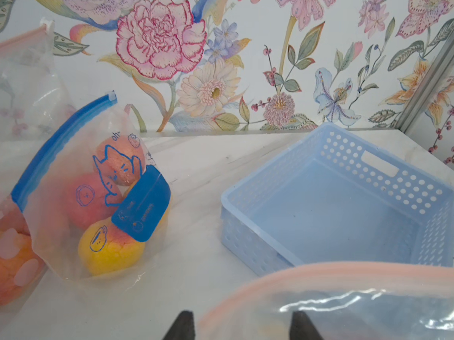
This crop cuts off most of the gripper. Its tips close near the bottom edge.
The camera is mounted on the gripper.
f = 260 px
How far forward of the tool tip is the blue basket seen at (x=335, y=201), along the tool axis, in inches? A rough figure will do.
13 in

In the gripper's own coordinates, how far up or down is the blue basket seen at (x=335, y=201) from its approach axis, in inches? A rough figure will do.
Down: 6 in

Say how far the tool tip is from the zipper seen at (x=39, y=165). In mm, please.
189 mm

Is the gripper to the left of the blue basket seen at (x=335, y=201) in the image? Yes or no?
Yes

